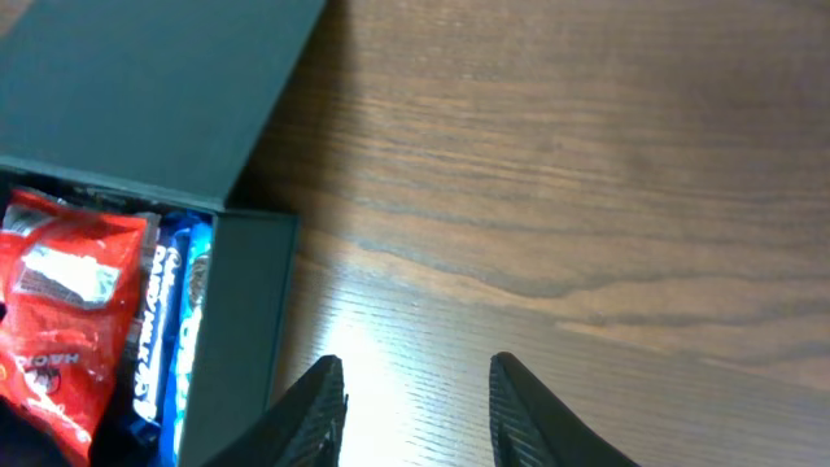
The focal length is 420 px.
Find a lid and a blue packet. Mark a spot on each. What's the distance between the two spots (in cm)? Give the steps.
Lid: pixel (143, 82), depth ≈ 23.5 cm
Blue packet: pixel (162, 293), depth ≈ 25.2 cm
Gap across the image ≈ 12.1 cm
Depth gap = 25.2 - 23.5 = 1.7 cm
Distance = √(gap across the image² + depth gap²) = √(12.1² + 1.7²) = 12.2 cm
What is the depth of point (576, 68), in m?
0.239
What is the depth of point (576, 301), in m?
0.239
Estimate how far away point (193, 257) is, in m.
0.238
